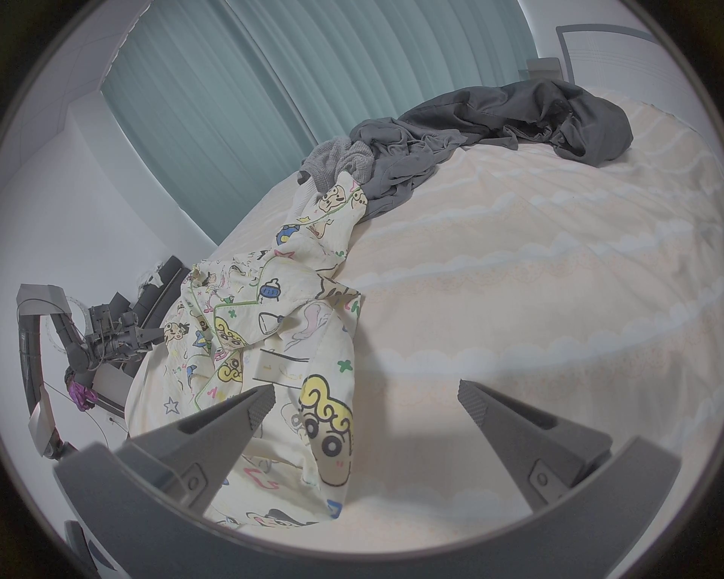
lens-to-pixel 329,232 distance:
8.6 inches
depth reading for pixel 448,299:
5.1 inches
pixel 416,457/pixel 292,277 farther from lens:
pixel 292,277
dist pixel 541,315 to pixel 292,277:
6.9 inches
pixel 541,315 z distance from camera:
3.6 inches
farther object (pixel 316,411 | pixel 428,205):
pixel 428,205
